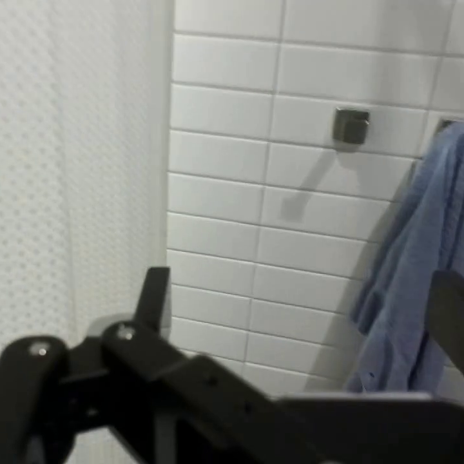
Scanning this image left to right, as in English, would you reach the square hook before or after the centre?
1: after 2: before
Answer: 1
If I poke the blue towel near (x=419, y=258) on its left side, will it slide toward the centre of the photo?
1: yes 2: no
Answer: 2
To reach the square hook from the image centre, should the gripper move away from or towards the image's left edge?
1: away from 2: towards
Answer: 1
